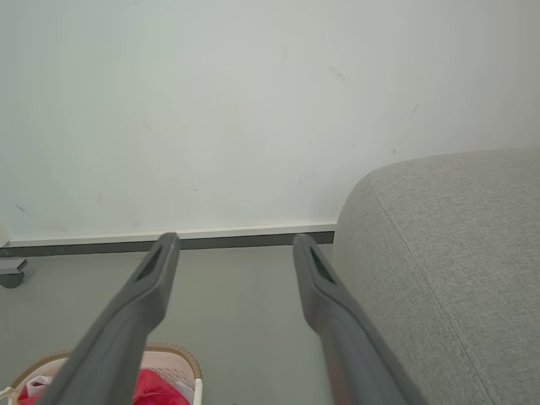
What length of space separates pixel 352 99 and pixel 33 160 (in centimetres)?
79.7

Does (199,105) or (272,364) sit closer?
(272,364)

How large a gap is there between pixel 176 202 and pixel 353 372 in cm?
75.2

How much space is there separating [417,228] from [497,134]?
511 mm

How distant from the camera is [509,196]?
31.7 cm

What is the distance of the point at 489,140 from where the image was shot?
0.676 meters

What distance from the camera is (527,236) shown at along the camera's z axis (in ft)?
0.873

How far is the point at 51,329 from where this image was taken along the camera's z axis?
0.616 meters

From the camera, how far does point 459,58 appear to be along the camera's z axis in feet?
1.954

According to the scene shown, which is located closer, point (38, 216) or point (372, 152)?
point (372, 152)

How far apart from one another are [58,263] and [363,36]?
3.282ft

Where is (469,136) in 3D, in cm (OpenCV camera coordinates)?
(42.9, -14.3, 67.2)

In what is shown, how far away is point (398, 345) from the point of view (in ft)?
0.861

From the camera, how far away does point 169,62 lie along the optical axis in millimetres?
595

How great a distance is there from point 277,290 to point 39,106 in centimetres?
71.3

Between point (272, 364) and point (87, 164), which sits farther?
point (87, 164)

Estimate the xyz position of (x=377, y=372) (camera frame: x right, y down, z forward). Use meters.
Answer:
(0.023, 0.036, 0.061)

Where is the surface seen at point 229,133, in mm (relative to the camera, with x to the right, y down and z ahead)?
(-95, -157, 669)

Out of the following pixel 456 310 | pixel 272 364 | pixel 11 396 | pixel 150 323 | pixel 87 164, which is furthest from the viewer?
pixel 87 164

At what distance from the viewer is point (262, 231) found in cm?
79.1

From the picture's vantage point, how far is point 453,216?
0.315 metres

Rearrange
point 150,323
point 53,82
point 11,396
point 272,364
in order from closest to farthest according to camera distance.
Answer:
1. point 150,323
2. point 11,396
3. point 272,364
4. point 53,82

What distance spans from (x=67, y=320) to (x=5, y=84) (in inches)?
22.68
